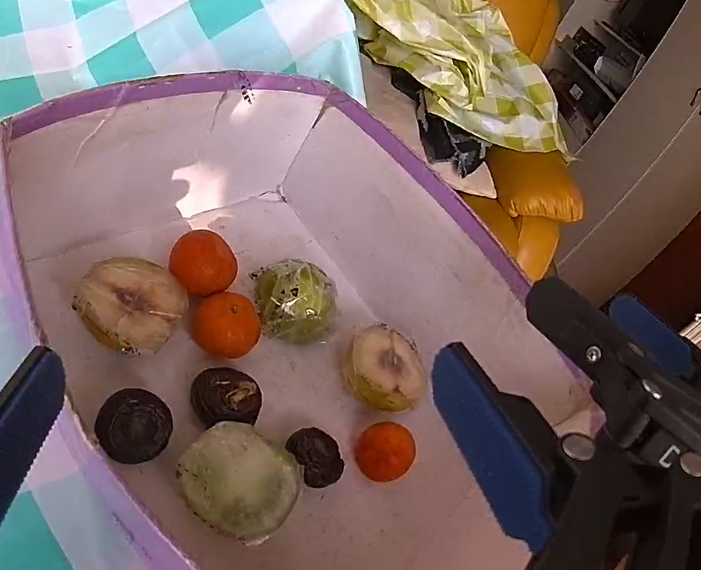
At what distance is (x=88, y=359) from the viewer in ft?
0.780

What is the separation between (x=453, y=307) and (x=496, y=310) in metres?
0.034

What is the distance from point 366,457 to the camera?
0.917 ft

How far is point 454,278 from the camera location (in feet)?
1.089

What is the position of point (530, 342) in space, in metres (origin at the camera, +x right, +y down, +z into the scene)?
(0.124, 0.041, 0.305)

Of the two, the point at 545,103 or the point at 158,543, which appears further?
the point at 545,103

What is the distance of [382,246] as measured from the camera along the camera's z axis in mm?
359

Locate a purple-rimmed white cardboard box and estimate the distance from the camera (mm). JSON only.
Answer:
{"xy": [175, 95], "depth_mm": 245}

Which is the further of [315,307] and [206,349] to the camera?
[315,307]

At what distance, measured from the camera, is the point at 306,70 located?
0.355 m

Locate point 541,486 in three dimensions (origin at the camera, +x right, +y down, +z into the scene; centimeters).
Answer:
(3.7, 3.7, 7.6)

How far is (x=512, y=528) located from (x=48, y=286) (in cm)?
27.4

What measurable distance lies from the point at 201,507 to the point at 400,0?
3.572 ft

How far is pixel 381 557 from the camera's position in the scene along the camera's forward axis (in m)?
0.265

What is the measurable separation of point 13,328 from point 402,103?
3.398ft

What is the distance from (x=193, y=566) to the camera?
11.1 centimetres

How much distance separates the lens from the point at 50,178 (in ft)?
0.690

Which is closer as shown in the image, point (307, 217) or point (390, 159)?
point (390, 159)
